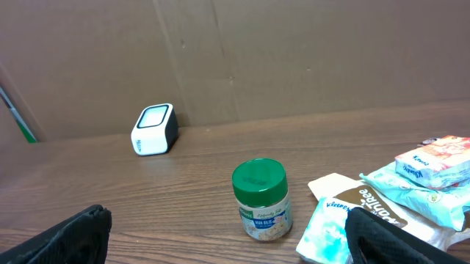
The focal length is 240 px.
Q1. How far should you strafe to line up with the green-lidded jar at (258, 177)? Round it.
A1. Right 3 centimeters.

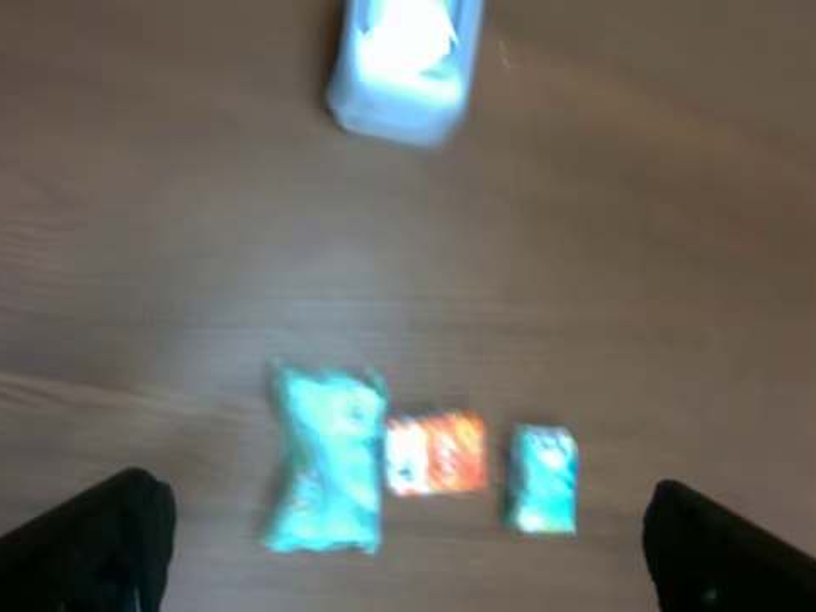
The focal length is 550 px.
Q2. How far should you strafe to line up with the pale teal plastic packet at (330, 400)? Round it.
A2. Left 5 centimeters.

